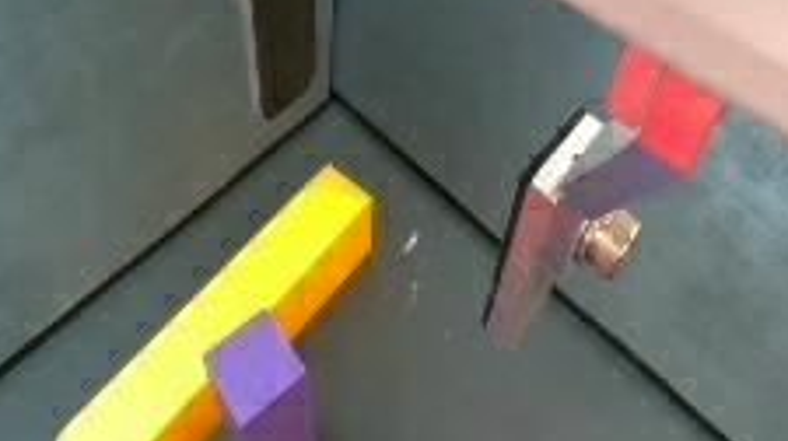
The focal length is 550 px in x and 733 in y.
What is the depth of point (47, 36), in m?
0.327
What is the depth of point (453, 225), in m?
0.379
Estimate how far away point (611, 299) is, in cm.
33.0
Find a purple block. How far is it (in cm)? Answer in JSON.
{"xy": [264, 390], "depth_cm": 20.8}
